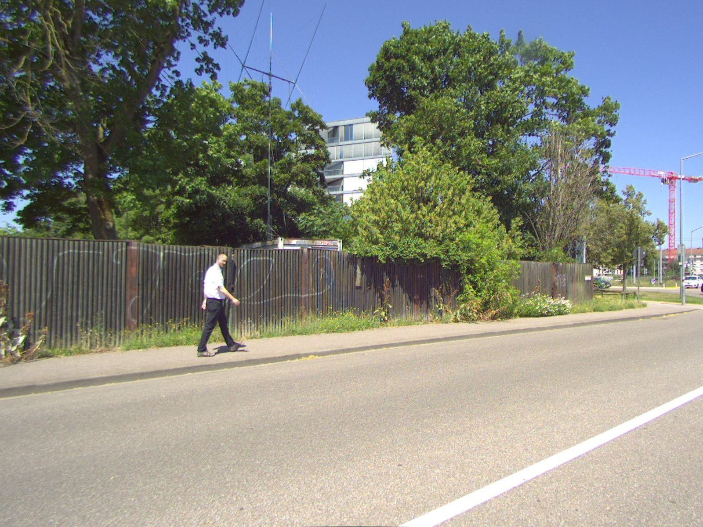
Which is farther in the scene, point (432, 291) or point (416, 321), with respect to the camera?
point (432, 291)

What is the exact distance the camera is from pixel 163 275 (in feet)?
29.9

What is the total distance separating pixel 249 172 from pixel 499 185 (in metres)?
15.8

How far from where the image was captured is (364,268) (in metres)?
12.3

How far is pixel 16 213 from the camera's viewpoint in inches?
705

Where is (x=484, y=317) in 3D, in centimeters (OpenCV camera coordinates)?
(431, 168, 1395)

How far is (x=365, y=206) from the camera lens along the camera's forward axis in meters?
17.7

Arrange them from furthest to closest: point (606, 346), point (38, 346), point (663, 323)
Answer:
point (663, 323), point (606, 346), point (38, 346)

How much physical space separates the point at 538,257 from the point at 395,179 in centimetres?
749

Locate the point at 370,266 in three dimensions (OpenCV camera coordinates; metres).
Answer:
(0.55, 0.08, 12.32)

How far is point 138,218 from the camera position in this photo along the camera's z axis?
4552 centimetres

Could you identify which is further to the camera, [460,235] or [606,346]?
[460,235]

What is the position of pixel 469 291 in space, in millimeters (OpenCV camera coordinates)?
(4027, 907, 14584)

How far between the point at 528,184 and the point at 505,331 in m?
11.7

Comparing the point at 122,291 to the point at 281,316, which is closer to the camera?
the point at 122,291

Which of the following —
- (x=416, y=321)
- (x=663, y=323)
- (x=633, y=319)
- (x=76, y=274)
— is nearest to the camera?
(x=76, y=274)

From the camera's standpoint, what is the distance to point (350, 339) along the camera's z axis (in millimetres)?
9353

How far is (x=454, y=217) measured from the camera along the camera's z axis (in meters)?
16.7

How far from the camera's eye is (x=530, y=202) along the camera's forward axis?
22246 mm

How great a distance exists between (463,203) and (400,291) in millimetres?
5167

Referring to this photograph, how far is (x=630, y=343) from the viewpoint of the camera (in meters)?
9.43

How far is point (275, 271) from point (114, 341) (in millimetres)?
3715

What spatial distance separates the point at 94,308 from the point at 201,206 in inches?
804
